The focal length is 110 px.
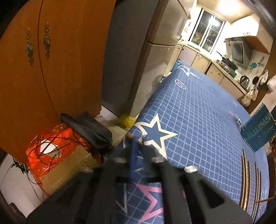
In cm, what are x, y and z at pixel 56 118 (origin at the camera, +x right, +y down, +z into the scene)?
(-48.1, 3.1, 48.6)

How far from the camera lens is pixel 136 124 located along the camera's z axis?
0.463ft

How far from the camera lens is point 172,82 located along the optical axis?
0.255 m

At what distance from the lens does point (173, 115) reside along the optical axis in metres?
0.171

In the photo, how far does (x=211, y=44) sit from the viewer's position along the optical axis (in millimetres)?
2096

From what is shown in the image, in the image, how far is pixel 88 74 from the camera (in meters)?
0.560

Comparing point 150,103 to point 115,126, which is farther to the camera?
point 115,126

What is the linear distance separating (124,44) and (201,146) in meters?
0.672

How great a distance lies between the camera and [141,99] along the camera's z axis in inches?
36.41

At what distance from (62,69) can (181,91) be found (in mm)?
508

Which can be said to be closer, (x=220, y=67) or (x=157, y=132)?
(x=157, y=132)

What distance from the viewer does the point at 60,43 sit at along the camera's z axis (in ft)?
0.907

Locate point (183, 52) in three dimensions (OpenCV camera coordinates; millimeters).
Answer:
(1181, -1613, 2237)

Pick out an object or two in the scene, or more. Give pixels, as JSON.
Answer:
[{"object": "holder", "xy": [259, 132]}]

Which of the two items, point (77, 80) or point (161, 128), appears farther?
point (77, 80)

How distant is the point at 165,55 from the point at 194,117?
73.2 centimetres

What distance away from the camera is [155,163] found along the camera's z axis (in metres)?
0.074

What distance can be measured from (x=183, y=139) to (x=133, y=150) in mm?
85
